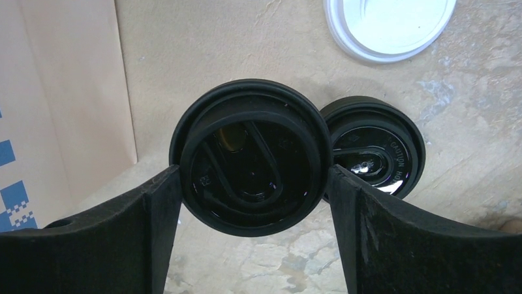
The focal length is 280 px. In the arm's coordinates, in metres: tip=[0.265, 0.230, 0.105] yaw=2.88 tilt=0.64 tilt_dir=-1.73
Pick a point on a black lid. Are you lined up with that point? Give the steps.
Black lid: pixel (250, 157)
Spot straight below the gripper: (255, 170)
Error right in the picture ~ -0.002 m
Error up in the picture ~ 0.008 m
Picture right, in the arm's axes = (cos(yaw), sin(yaw)) = (cos(2.88), sin(2.88)) = (-0.966, 0.259)
Picture up, in the arm's axes = (-sin(yaw), cos(yaw)) = (-0.259, -0.966)
Move = error right * picture right + error up * picture up = -0.002 * (-0.966, 0.259) + 0.008 * (-0.259, -0.966) = (0.000, -0.008) m
Target = tip + move = (0.265, 0.230) + (0.000, -0.008) = (0.265, 0.222) m
Distance to move = sqrt(0.000**2 + (-0.008)**2) = 0.008 m
Lined up (within 0.02 m)? 0.008 < 0.02, so yes
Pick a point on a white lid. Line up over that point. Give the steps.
White lid: pixel (391, 13)
Spot straight below the gripper: (255, 170)
Error right in the picture ~ 0.088 m
Error up in the picture ~ 0.089 m
Picture right, in the arm's axes = (cos(yaw), sin(yaw)) = (cos(2.88), sin(2.88)) = (-0.966, 0.259)
Picture up, in the arm's axes = (-sin(yaw), cos(yaw)) = (-0.259, -0.966)
Move = error right * picture right + error up * picture up = 0.088 * (-0.966, 0.259) + 0.089 * (-0.259, -0.966) = (-0.108, -0.063) m
Target = tip + move = (0.265, 0.230) + (-0.108, -0.063) = (0.157, 0.167) m
Distance to move = sqrt((-0.108)**2 + (-0.063)**2) = 0.125 m
Lined up to begin with (within 0.02 m)? 0.125 >= 0.02, so no
